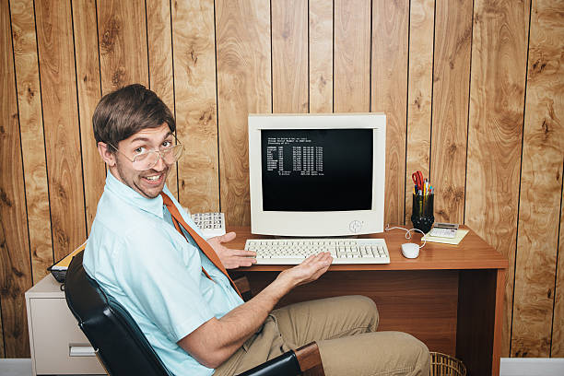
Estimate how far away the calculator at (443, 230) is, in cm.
200.2
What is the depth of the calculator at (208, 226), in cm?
201.8
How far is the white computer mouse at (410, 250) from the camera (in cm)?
175.4
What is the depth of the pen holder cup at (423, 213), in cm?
199.3
